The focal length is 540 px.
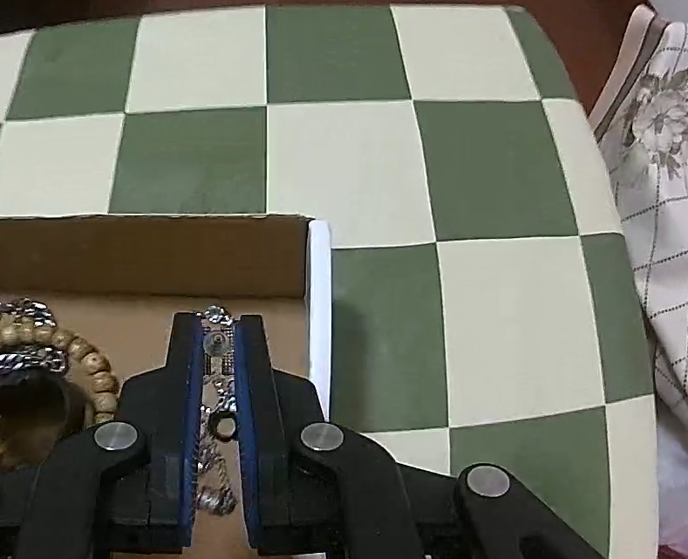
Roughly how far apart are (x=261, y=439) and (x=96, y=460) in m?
0.026

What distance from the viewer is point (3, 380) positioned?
17.3cm

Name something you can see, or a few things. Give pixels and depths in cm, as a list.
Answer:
- checkered table (395, 159): 25.5 cm
- cardboard box (91, 251): 17.9 cm

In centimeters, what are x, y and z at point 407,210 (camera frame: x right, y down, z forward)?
(3.0, -3.1, 24.5)

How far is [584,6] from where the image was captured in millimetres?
943

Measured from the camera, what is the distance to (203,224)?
163mm

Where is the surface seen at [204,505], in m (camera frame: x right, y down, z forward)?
(-0.049, 0.089, 0.192)

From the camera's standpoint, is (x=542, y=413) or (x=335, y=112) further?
(x=335, y=112)

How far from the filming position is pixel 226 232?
0.555ft

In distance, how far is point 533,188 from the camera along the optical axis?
25.4 cm

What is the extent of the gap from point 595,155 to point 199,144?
0.689 feet

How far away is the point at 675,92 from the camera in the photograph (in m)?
0.508

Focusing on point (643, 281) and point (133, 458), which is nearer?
point (133, 458)

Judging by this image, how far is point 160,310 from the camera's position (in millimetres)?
220

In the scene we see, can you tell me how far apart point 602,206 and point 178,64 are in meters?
0.241

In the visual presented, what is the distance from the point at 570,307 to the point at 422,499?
0.184 m

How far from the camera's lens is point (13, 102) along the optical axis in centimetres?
25.4

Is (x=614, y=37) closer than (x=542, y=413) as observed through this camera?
No
